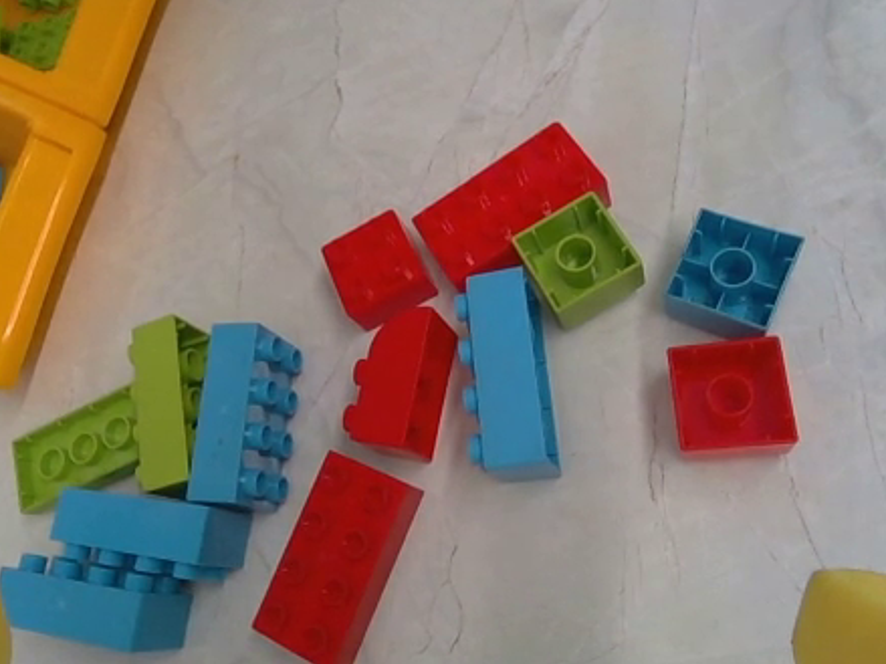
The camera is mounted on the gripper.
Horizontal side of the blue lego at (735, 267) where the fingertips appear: left
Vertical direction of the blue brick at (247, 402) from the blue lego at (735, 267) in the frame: down
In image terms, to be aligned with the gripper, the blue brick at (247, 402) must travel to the right.
